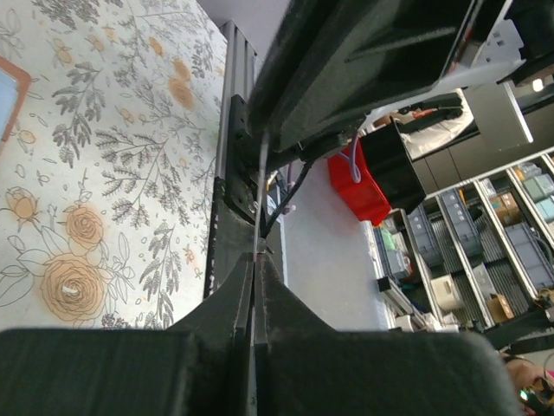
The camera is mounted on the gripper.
The spot at x=148, y=77 has a depth from the camera of 36.2 cm.
Of the two, the spot at x=19, y=195 and the spot at x=505, y=186, the farther is the spot at x=505, y=186.
The range offset of the spot at x=465, y=204 beyond the spot at x=91, y=207 is 376.2 cm.
The camera sees the spot at x=168, y=60 at a depth of 40.9 cm.
The spot at x=148, y=77 and the spot at x=184, y=233 are 16.5 cm apart.
The photo places the spot at x=184, y=233 at a depth of 31.5 cm.
Measured in 3D, the distance from the spot at x=168, y=60 to the spot at x=505, y=186 is 421.7 cm.
